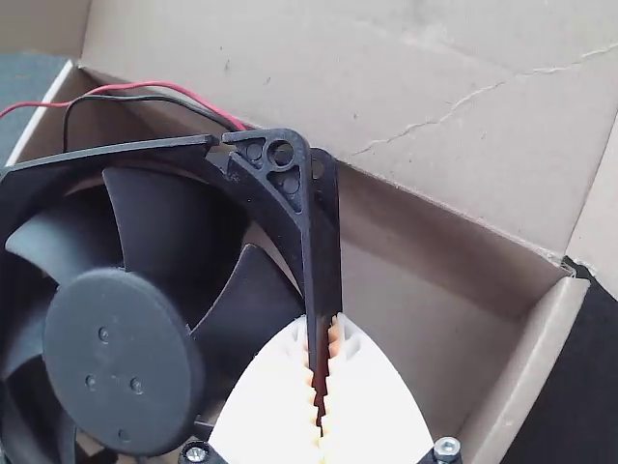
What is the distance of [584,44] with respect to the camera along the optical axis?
0.090 m

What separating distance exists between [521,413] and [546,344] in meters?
0.015

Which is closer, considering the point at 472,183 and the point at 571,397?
the point at 472,183

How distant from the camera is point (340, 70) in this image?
0.116 metres

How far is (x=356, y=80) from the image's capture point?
115mm

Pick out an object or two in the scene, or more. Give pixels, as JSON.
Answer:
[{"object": "cooling fan", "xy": [126, 320]}]

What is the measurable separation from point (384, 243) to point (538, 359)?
100 millimetres

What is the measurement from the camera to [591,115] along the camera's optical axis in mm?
92

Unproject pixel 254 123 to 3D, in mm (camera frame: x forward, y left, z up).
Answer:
(129, 15, 30)

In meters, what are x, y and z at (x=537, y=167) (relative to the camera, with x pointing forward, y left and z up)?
(0.100, -0.045, 0.016)

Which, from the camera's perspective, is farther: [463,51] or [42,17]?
[42,17]

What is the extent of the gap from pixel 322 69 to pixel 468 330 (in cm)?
11.6

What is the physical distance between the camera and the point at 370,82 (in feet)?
0.372

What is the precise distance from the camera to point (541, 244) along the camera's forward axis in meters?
0.101

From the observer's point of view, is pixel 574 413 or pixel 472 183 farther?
pixel 574 413

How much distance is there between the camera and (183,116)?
158mm

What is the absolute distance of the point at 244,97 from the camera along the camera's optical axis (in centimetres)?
12.9
